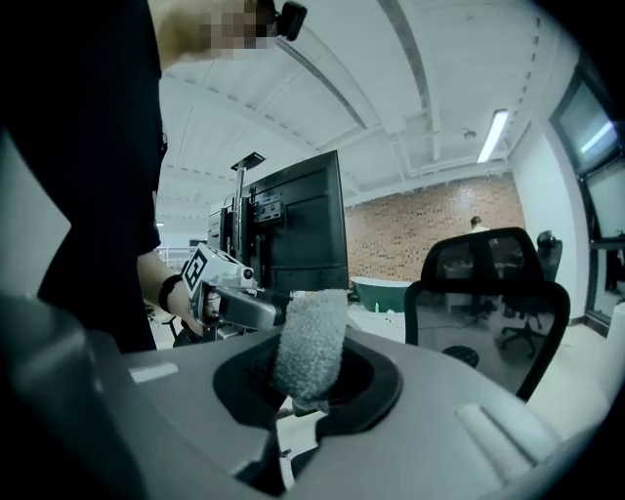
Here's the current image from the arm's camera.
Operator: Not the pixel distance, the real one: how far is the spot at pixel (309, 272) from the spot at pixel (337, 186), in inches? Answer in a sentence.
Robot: As the crow flies, the spot at pixel (309, 272) to the spot at pixel (337, 186) is 17 in.
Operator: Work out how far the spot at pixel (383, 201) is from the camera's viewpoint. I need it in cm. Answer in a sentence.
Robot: The spot at pixel (383, 201) appears at a camera distance of 323 cm.
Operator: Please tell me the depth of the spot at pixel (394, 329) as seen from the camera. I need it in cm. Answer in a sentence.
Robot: Looking through the camera, the spot at pixel (394, 329) is about 197 cm away.
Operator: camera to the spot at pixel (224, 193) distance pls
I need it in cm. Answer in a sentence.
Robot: Relative to the camera, the spot at pixel (224, 193) sits at a depth of 327 cm.
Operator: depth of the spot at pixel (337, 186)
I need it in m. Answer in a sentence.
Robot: Looking through the camera, the spot at pixel (337, 186) is about 0.68 m away.
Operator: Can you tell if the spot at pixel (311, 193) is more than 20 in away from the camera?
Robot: yes
